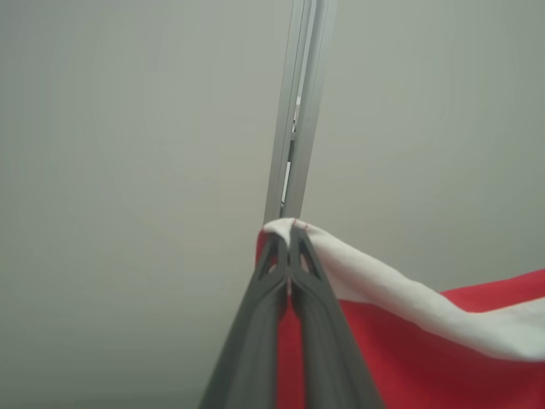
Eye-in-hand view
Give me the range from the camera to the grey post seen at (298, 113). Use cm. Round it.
53 cm.

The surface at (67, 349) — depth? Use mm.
545 mm.

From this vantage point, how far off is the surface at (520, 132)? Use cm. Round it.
60 cm.

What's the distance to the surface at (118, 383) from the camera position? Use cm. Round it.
58 cm.

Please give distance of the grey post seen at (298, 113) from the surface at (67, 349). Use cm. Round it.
64 cm.

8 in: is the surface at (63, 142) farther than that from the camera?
Yes.

